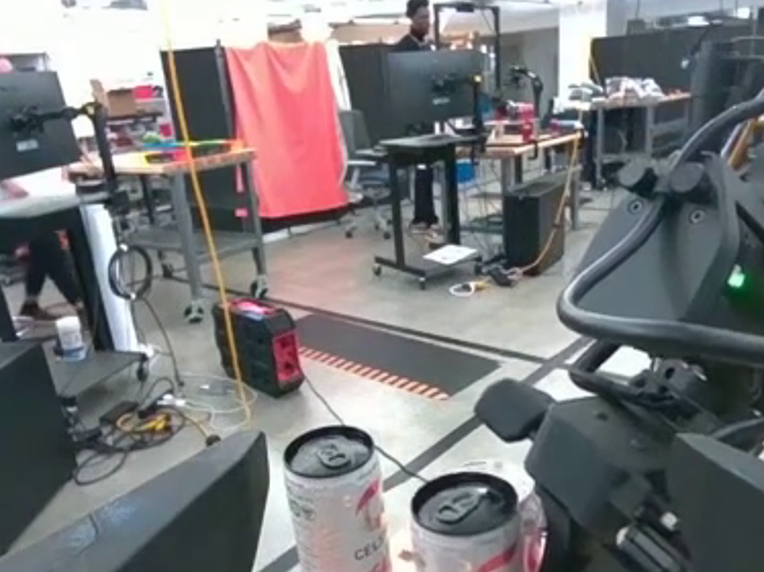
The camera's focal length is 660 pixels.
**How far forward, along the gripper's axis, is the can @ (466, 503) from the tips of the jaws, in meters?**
It's 0.190m.

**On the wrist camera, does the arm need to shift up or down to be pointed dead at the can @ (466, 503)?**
Shift down.

